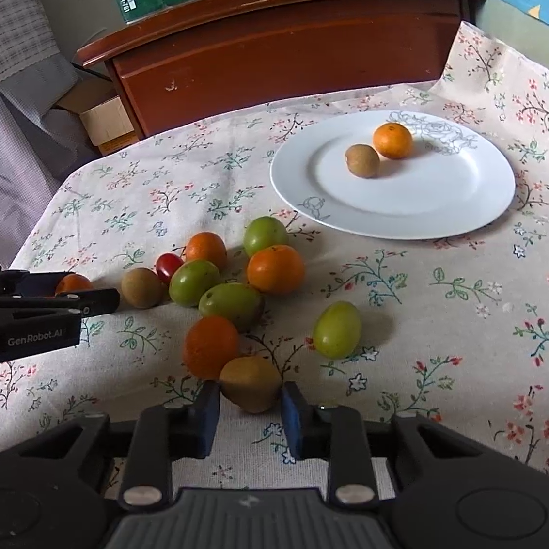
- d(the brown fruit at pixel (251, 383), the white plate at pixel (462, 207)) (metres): 0.194
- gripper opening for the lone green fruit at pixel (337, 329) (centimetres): 2.3
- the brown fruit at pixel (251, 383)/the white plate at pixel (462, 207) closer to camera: brown fruit
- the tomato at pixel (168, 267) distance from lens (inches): 9.5
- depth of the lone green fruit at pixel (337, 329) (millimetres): 169
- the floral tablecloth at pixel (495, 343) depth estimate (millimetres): 156
